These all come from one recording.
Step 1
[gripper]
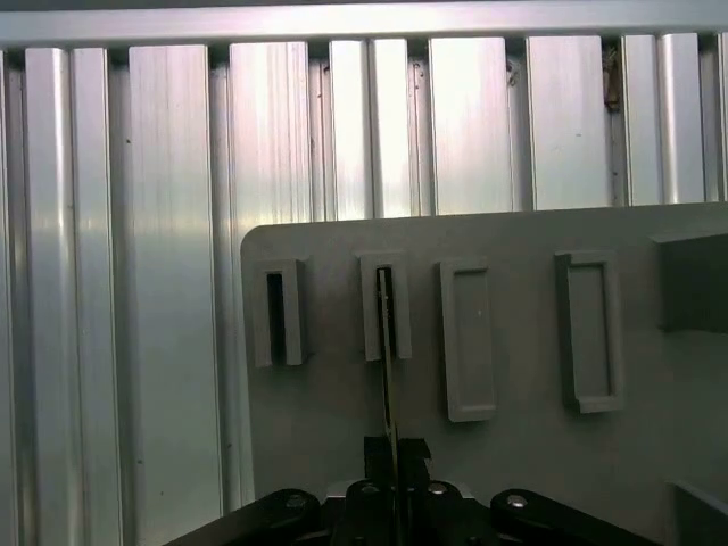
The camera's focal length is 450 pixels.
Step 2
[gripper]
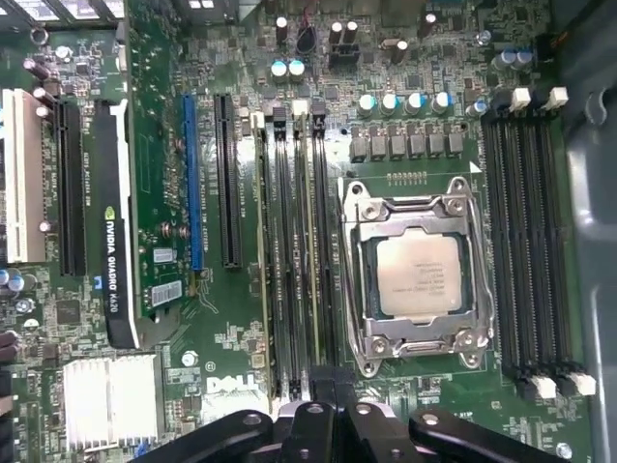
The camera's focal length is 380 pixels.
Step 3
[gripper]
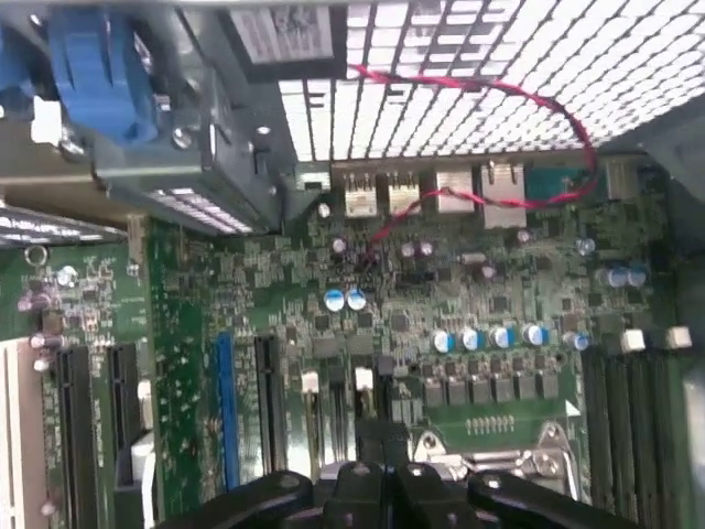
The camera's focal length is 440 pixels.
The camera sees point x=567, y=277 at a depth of 197 mm.
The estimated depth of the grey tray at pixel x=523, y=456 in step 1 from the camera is 171 mm.
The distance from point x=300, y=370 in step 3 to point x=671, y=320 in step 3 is 170 mm.
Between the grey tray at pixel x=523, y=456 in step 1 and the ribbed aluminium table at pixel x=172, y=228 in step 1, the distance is 163 mm.
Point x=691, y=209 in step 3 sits 186 mm from the camera.
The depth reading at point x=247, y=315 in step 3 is 190 mm.
